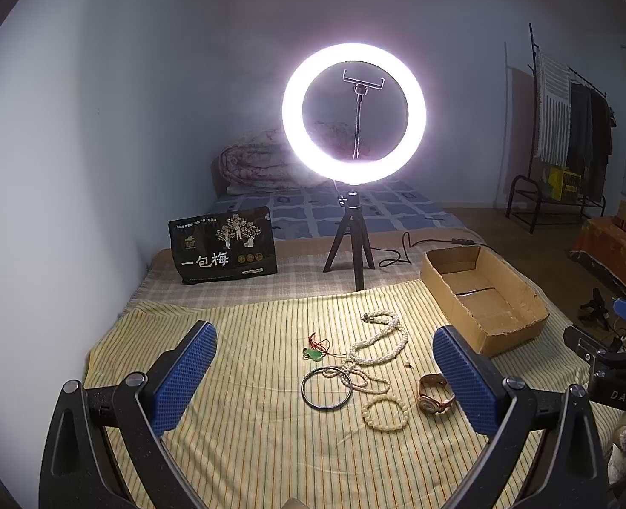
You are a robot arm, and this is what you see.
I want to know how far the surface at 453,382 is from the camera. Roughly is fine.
Roughly 8 cm
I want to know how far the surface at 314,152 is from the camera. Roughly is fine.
Roughly 43 cm
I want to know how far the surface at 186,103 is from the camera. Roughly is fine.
Roughly 84 cm
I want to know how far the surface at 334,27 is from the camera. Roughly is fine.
Roughly 121 cm
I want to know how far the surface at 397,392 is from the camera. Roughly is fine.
Roughly 31 cm
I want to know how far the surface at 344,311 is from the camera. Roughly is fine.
Roughly 47 cm
